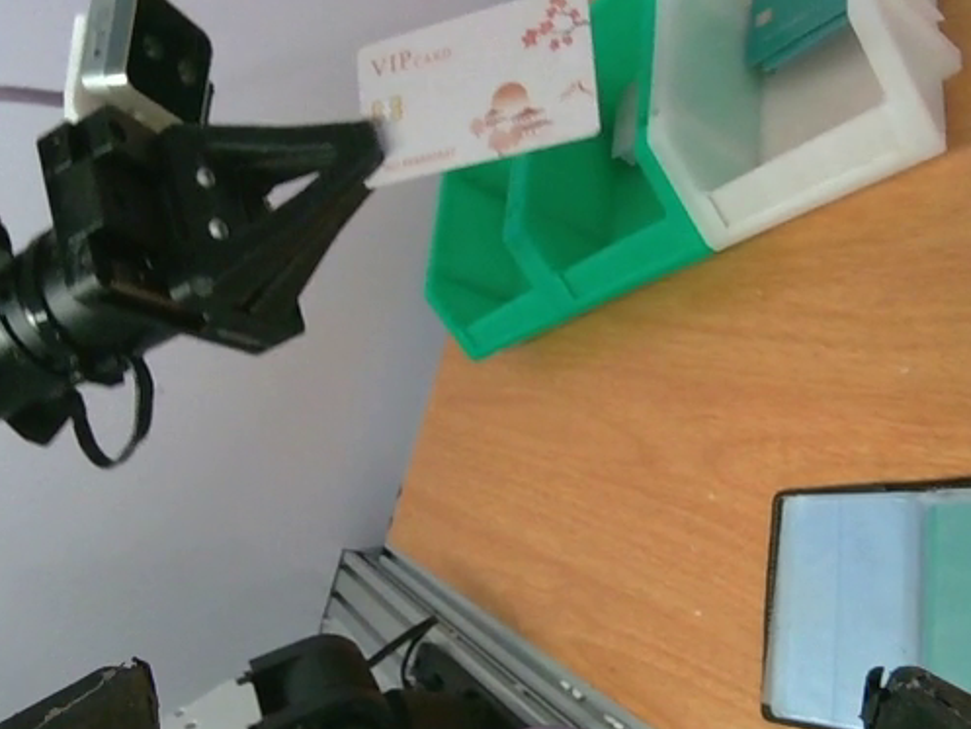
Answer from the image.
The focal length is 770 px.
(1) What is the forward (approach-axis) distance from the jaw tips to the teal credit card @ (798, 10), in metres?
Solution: About 0.397m
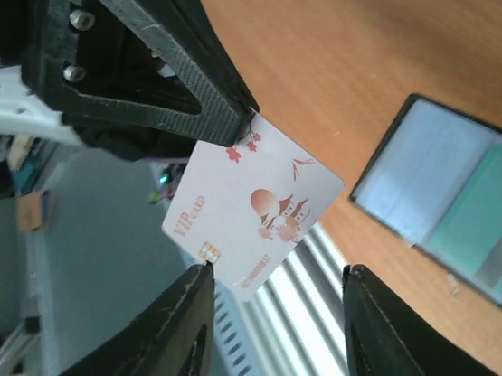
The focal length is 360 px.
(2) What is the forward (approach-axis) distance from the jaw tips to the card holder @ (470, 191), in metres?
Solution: About 0.137m
